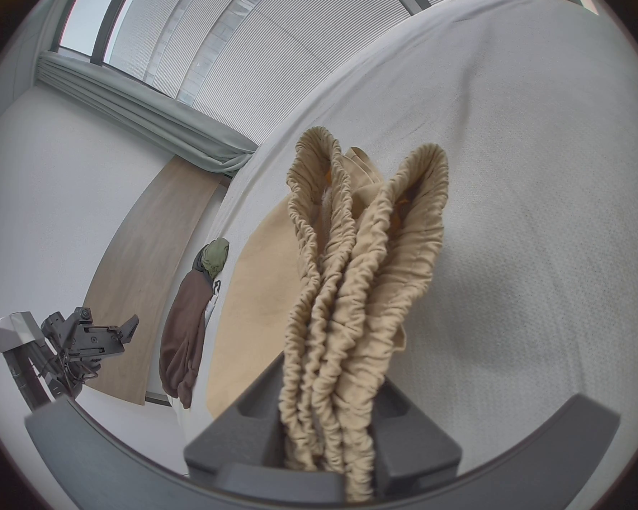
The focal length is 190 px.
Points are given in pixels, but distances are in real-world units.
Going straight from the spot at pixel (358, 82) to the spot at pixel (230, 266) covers 49.9 centimeters.
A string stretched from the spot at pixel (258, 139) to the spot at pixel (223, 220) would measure 77.6 centimeters.
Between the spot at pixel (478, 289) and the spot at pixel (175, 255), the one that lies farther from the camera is the spot at pixel (175, 255).
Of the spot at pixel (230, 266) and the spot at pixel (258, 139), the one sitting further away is the spot at pixel (258, 139).
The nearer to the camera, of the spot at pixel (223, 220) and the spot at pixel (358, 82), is the spot at pixel (358, 82).
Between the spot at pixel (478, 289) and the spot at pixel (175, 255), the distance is 115.0 centimeters.
